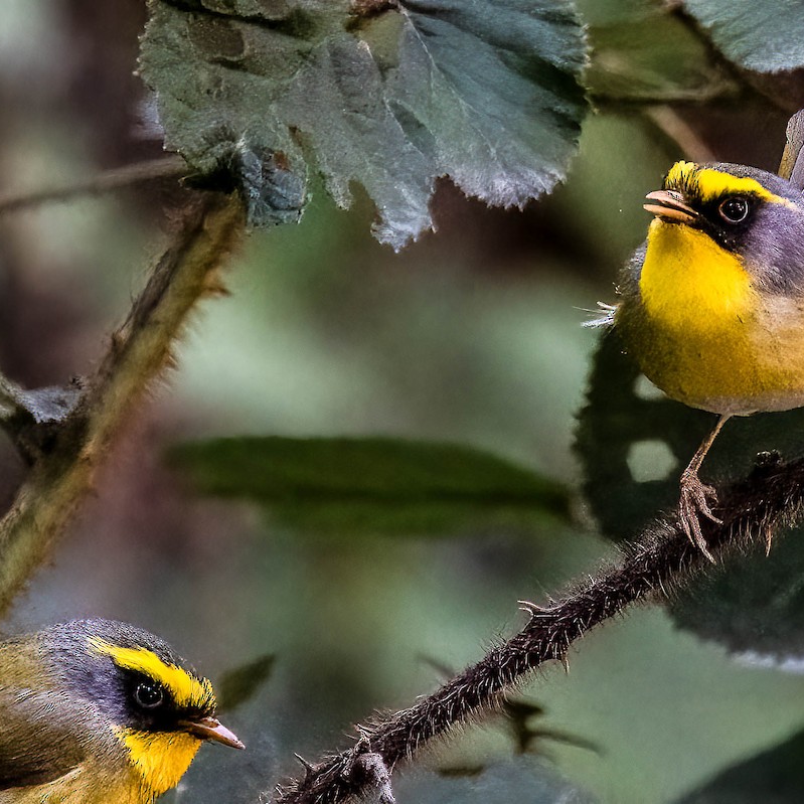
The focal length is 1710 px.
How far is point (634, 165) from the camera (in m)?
0.348
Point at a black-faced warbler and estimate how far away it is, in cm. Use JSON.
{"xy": [755, 288], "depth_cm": 28.5}
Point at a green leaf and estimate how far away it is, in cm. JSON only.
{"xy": [373, 483], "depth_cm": 34.4}
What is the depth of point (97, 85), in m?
0.336
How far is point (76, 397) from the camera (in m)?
0.320
